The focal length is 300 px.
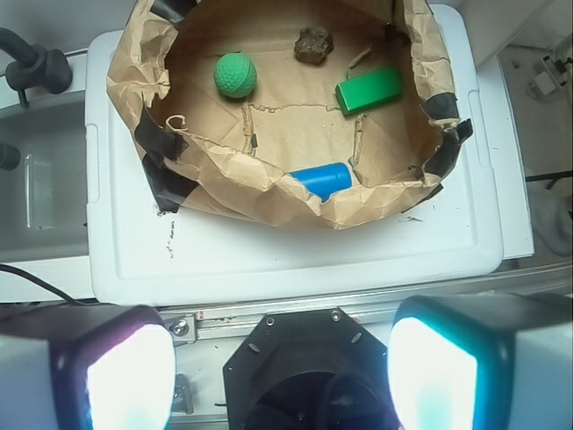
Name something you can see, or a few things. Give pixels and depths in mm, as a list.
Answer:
- rock (314, 43): 303 mm

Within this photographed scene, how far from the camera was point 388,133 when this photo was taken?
0.302m

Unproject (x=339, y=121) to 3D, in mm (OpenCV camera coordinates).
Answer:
(70, -102, 307)

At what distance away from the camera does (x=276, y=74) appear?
1.024 feet

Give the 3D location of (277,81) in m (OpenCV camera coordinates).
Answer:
(0.005, -0.146, 0.311)

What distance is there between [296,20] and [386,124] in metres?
0.149

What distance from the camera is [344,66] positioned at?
31.2 centimetres

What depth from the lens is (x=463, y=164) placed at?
1.043 ft

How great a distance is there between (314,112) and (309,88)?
0.028 m

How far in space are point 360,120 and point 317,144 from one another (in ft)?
0.170

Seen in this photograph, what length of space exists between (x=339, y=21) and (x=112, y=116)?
0.273m

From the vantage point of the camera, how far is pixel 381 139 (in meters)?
0.302

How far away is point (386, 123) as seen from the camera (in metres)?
0.303

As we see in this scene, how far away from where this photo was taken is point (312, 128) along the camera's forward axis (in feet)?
1.006

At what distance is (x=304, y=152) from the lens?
30.4 centimetres
